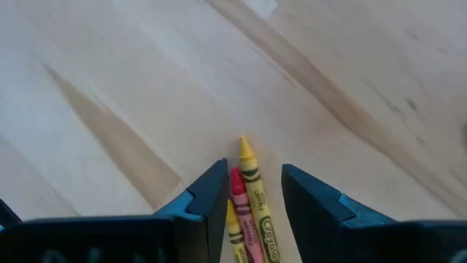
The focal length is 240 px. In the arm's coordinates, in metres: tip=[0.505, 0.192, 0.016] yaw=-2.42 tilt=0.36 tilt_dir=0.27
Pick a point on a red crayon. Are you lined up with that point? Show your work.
Red crayon: at (242, 212)
Going straight down, the gripper lands at: (266, 162)
Gap right in the picture ≈ -0.010 m
Gap up in the picture ≈ -0.027 m
Picture right, in the arm's axes = (cos(yaw), sin(yaw)) = (cos(-2.42), sin(-2.42)) = (-0.751, -0.661)
Picture up, in the arm's axes = (-sin(yaw), cos(yaw)) = (0.661, -0.751)
Move = gap right × picture right + gap up × picture up = -0.010 × (-0.751, -0.661) + (-0.027) × (0.661, -0.751) = (-0.010, 0.027) m
New position = tip + move = (0.505, 0.192) + (-0.010, 0.027) = (0.495, 0.219) m
Length of the move = √((-0.010)² + 0.027²) = 0.029 m
Lined up (within 0.02 m)? 0.029 ≥ 0.02, so no
